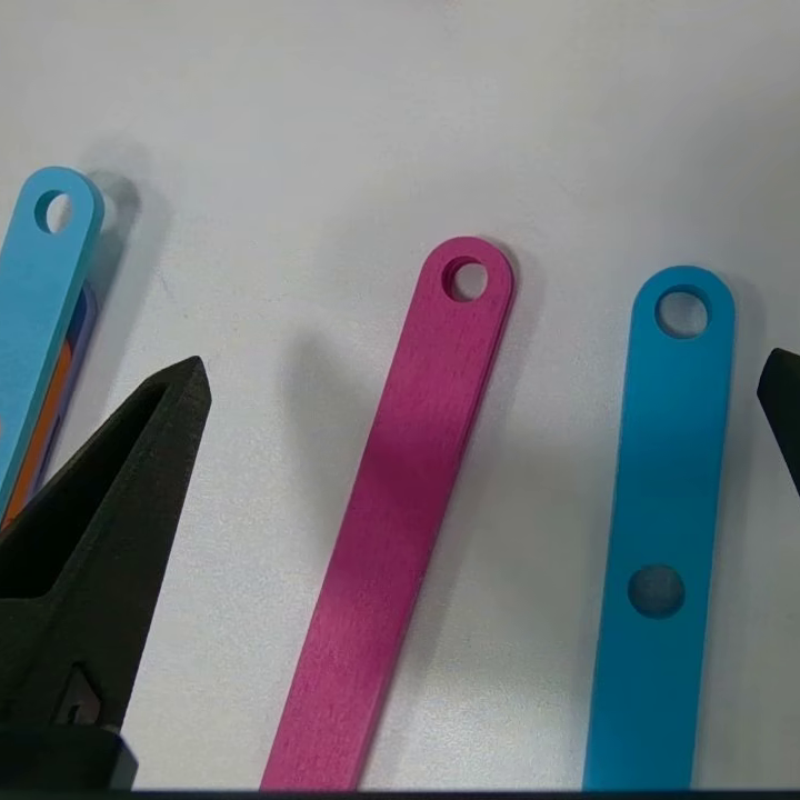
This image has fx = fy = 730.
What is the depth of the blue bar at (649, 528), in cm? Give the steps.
True size: about 1.8 cm
Edge pixels: (610, 524), (716, 535)
Apparent size = sqrt((716 - 610)^2 + (535 - 524)^2) = 107 px
Depth = focal length * true size / apparent size = 730 * 1.8 / 107 = 12.3 cm
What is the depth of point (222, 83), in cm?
16.2
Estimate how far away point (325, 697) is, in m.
0.14
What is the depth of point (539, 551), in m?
0.14
